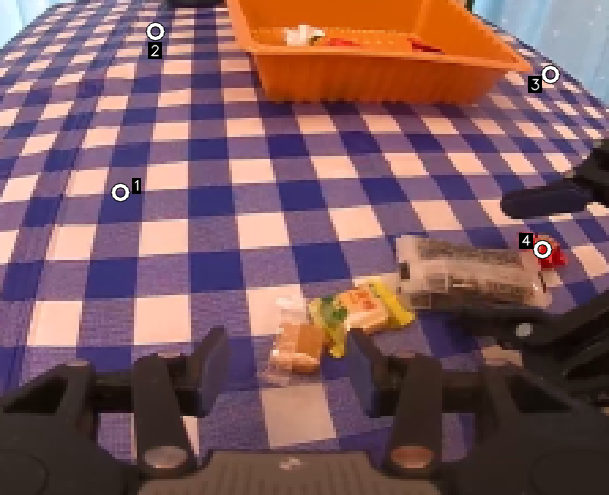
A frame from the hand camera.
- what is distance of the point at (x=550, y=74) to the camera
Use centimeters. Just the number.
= 48.7
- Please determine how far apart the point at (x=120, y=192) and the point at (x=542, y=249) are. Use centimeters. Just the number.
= 26.7
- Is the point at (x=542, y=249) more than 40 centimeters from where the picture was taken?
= no
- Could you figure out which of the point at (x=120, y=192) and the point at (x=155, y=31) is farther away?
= point at (x=155, y=31)
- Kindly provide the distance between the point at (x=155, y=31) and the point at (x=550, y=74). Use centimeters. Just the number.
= 53.8
